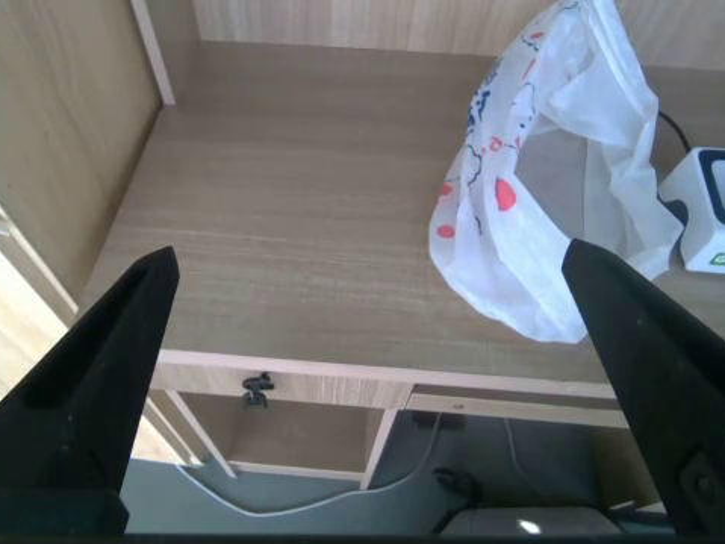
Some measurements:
Out of the surface at [120, 196] and the surface at [379, 508], the one further from the camera is the surface at [379, 508].
The surface at [601, 235] sits 0.52 m from the camera.
By my estimate, the surface at [141, 499] is 0.97 m from the camera.
Seen from the camera, the surface at [418, 232] lies further off than the surface at [672, 396] by about 0.42 m.
Measured from the camera, the surface at [439, 291] is 0.47 m away.
